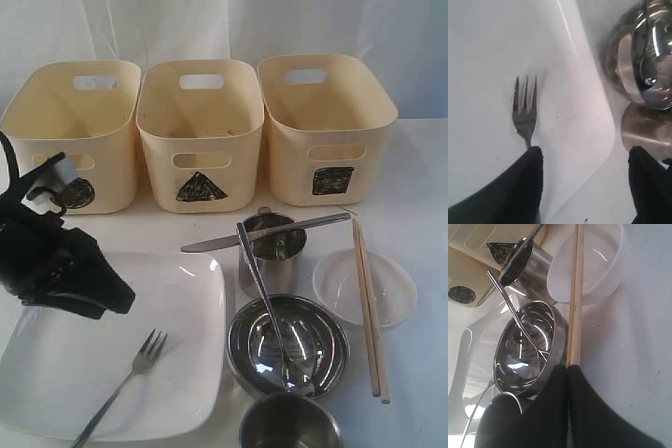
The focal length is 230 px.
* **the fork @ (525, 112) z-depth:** 20.0 cm
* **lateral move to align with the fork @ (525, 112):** left by 5.2 cm
